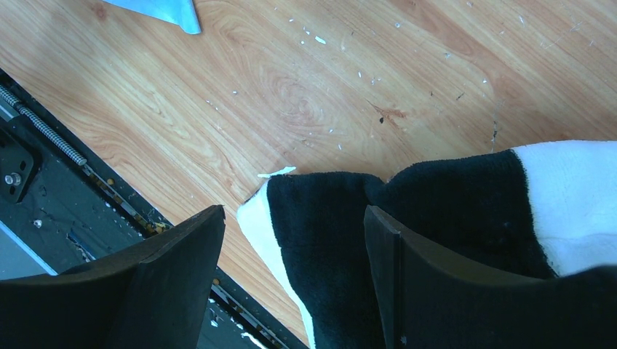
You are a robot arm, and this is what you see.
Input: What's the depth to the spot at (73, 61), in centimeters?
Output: About 28.6 centimeters from the camera.
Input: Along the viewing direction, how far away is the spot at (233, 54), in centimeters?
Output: Looks like 24.6 centimeters.
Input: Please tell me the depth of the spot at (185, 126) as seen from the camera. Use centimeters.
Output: The depth is 27.0 centimeters.
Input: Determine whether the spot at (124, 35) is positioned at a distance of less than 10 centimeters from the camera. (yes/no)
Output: No
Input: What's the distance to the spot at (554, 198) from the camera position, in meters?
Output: Depth: 0.139 meters.
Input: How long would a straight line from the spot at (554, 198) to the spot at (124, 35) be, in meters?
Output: roughly 0.325 meters
